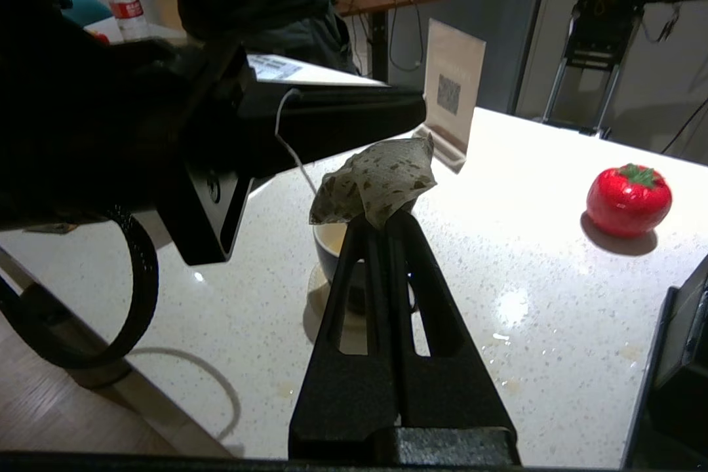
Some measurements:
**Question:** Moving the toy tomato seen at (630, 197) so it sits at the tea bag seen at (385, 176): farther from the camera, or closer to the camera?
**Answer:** closer

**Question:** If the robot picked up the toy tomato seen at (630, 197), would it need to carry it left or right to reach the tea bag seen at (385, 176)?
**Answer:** left

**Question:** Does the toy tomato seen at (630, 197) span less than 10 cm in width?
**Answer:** yes

